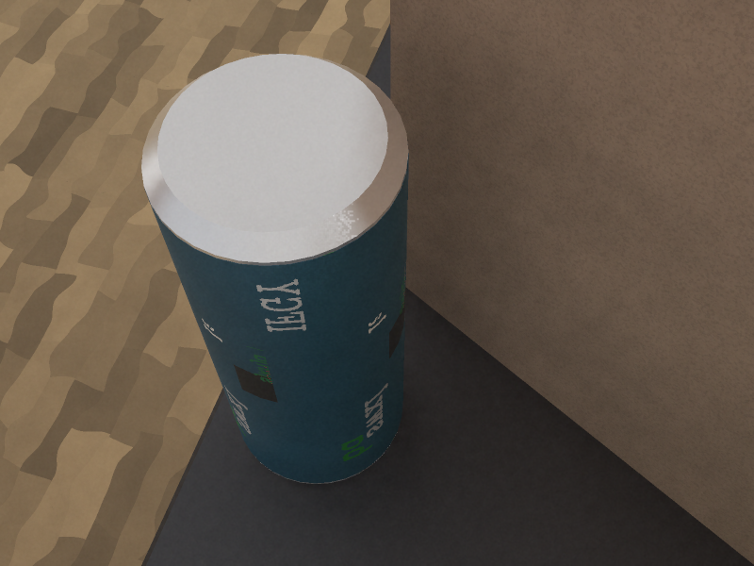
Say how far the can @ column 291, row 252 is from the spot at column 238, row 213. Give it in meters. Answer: 0.012 m
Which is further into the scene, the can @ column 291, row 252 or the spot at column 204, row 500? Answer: the spot at column 204, row 500
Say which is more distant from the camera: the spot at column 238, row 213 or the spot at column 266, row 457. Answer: the spot at column 266, row 457
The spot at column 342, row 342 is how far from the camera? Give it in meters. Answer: 0.196 m
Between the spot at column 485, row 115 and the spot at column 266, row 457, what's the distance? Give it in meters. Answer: 0.121 m
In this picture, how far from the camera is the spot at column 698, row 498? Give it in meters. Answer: 0.258 m
